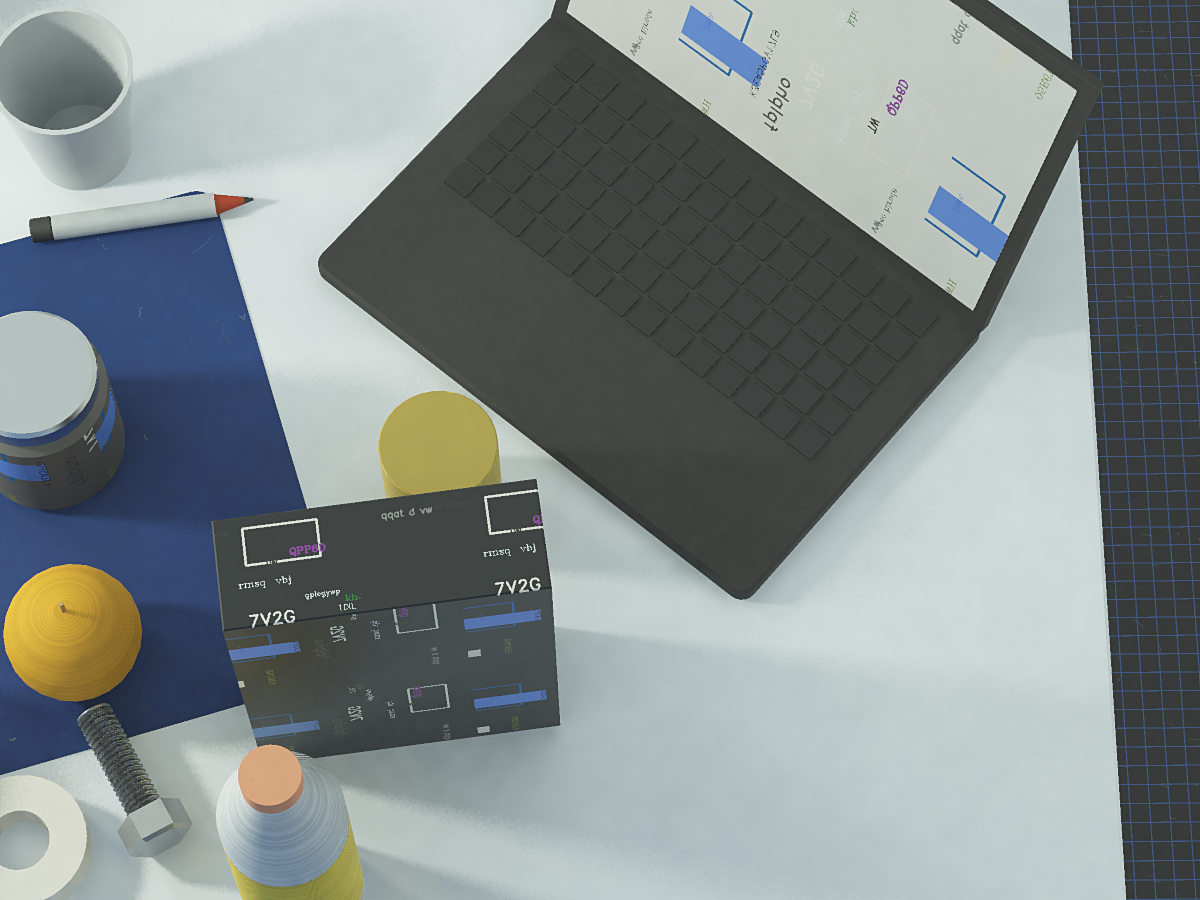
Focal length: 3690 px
Operator: Which of the two, the bottle at 288,829 or point 517,62, is further from the camera?
Robot: point 517,62
Operator: distance from the box at 391,619 to the marker at 132,216 in m? A rough figure will do.
Robot: 0.4m
Operator: So which is further, the marker at 132,216 or the box at 391,619?
Robot: the marker
Operator: What depth does the camera see point 979,812 at in m? A rough figure will do.
Robot: 1.9m
Operator: Distance of the laptop at 723,244 from the lens in m? A rough figure will do.
Robot: 2.0m
